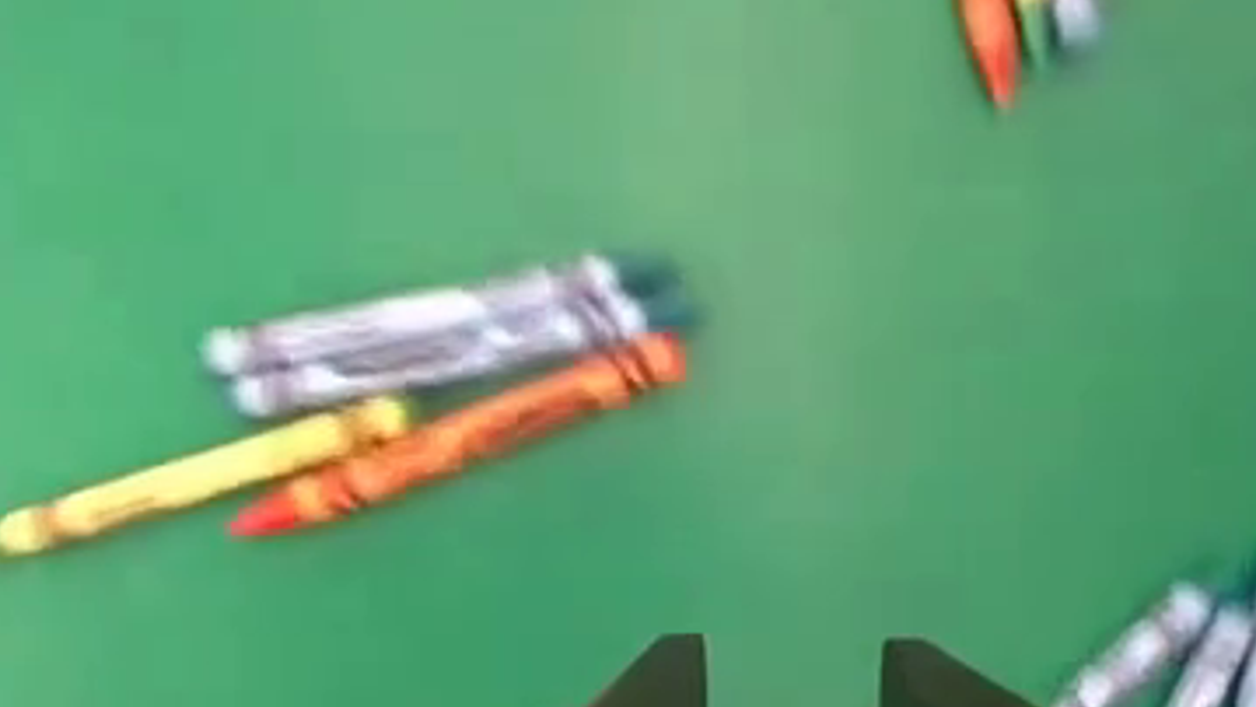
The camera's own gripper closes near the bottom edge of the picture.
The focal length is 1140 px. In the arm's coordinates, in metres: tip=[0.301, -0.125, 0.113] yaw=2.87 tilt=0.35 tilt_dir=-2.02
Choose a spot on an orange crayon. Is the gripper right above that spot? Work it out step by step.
Orange crayon: pixel (596, 386)
Going straight down, the gripper lands at: (713, 585)
Error right in the picture ~ -0.022 m
Error up in the picture ~ 0.039 m
Picture right, in the arm's axes = (cos(yaw), sin(yaw)) = (cos(2.87), sin(2.87)) = (-0.963, 0.268)
Picture up, in the arm's axes = (-sin(yaw), cos(yaw)) = (-0.268, -0.963)
Move = error right * picture right + error up * picture up = -0.022 * (-0.963, 0.268) + 0.039 * (-0.268, -0.963) = (0.011, -0.043) m
Target = tip + move = (0.301, -0.125) + (0.011, -0.043) = (0.312, -0.168) m
Length of the move = sqrt(0.011**2 + (-0.043)**2) = 0.044 m
Lined up (within 0.02 m)? 0.044 >= 0.02, so no
